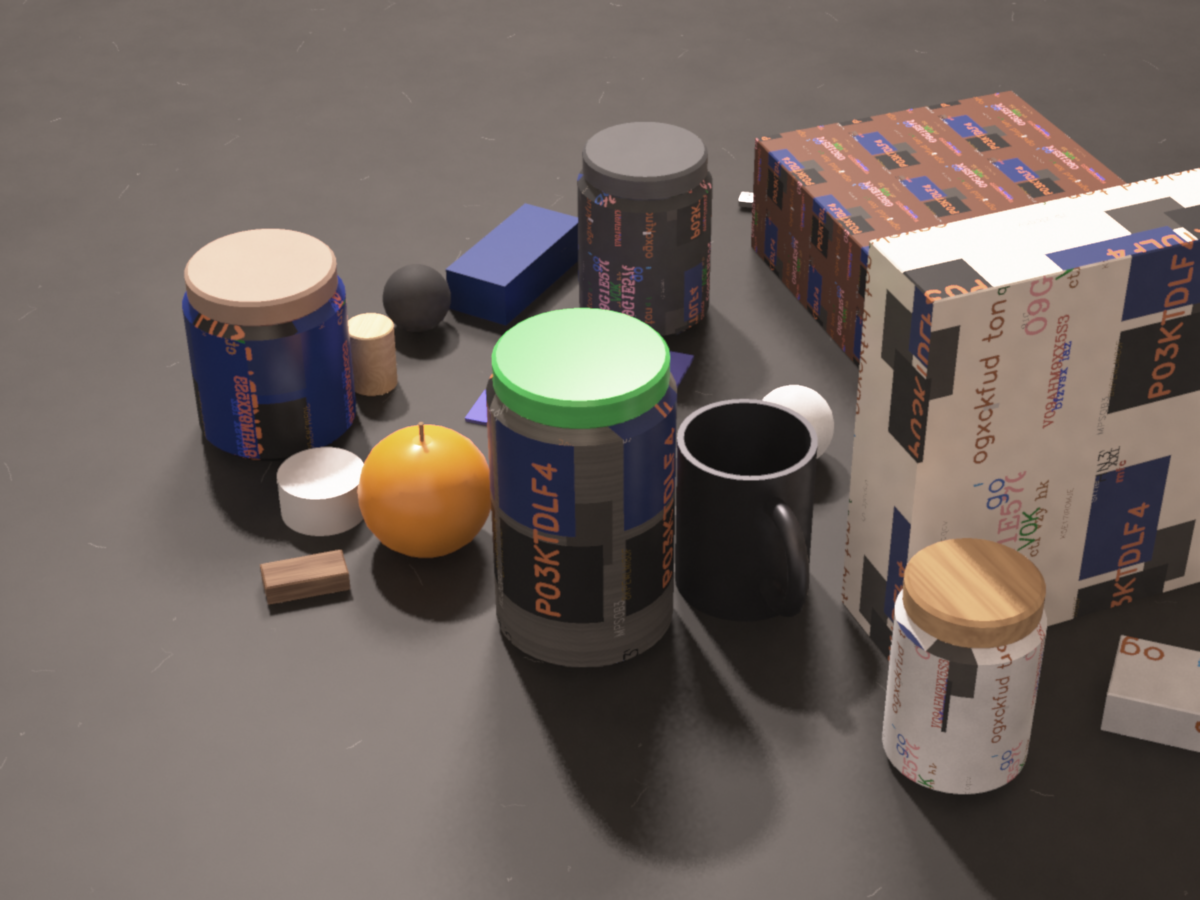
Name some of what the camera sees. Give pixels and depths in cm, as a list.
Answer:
- block (305, 577): 100.7 cm

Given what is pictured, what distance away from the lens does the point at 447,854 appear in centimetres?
87.3

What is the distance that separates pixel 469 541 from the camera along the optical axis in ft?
3.37

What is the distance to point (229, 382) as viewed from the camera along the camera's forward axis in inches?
42.23

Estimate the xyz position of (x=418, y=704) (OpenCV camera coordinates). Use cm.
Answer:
(-8.4, 11.7, 94.9)

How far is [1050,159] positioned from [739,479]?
38.7 cm

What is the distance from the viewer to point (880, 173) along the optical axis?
3.955ft

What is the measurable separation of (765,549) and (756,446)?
0.06 meters

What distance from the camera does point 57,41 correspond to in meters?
1.55

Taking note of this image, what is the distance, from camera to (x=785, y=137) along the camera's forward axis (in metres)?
1.24

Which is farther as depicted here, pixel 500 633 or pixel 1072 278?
pixel 500 633

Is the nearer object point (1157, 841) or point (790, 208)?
point (1157, 841)

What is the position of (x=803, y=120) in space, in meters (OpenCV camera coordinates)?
(0.141, -0.229, 1.431)

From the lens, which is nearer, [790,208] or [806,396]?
[806,396]

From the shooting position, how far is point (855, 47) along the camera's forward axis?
1.53m

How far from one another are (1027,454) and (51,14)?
969 millimetres

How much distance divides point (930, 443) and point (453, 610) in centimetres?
25.5

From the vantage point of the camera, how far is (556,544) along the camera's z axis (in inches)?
36.23
